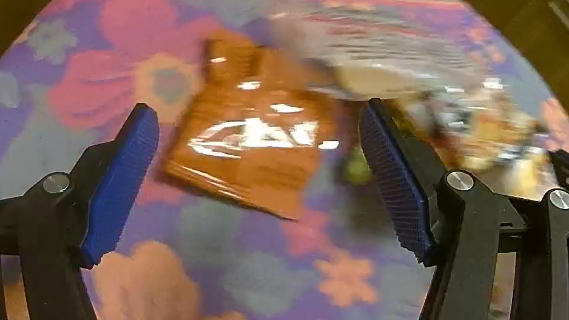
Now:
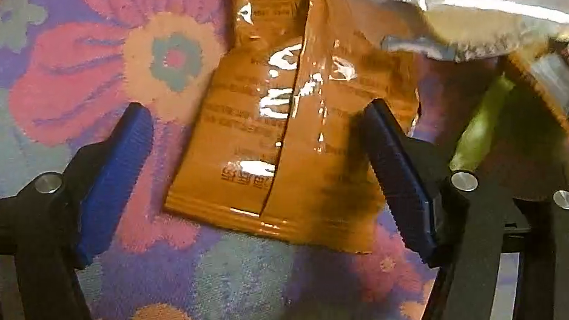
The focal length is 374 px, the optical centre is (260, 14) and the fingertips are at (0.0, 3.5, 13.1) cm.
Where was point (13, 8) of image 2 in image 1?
[51, 31]
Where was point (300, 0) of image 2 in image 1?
[256, 54]
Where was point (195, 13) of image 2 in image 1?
[184, 56]
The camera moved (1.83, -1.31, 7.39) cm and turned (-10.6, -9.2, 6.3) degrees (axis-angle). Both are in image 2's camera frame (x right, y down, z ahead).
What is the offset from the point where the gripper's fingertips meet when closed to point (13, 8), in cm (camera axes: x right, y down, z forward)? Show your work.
In image 1: (51, 31)
Lens distortion: too large to triangulate
Estimated depth ≈ 13.9 cm
Right of the camera ≈ -11.0 cm
Down from the camera ≈ -0.3 cm
Offset = (right, down, depth) - fingertips = (-11.0, -0.3, 13.9) - (0.0, 3.5, 13.1) = (-11.0, -3.8, 0.8) cm
Between the fingers? no
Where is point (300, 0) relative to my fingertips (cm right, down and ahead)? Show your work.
In image 1: (256, 54)
Lens distortion: too large to triangulate
Estimated depth ≈ 14.1 cm
Right of the camera = (x - centre x) * depth / focal length = (300 - 260) * 14.1 / 374 = 1.5 cm
Down from the camera = (y - centre y) * depth / focal length = (0 - 14) * 14.1 / 374 = -0.5 cm
Offset = (right, down, depth) - fingertips = (1.5, -0.5, 14.1) - (0.0, 3.5, 13.1) = (1.5, -4.0, 1.0) cm
Between the fingers? no
